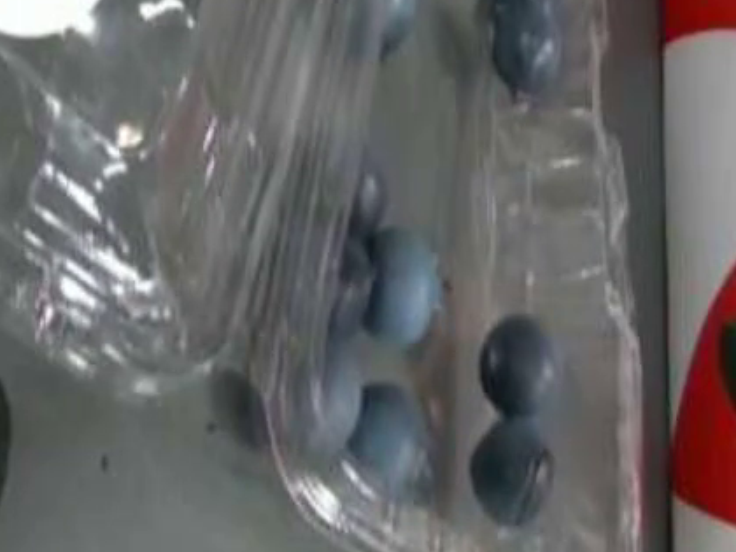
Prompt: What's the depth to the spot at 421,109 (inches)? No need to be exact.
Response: Approximately 9 inches.

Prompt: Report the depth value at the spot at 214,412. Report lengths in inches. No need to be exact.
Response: Approximately 6 inches.

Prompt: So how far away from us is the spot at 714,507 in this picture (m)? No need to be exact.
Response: Approximately 0.30 meters.

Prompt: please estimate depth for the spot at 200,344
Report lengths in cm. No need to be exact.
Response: Approximately 15 centimeters.

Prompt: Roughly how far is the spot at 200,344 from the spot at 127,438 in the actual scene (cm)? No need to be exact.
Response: Approximately 2 centimeters.

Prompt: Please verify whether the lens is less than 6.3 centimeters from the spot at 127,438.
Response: Nope.

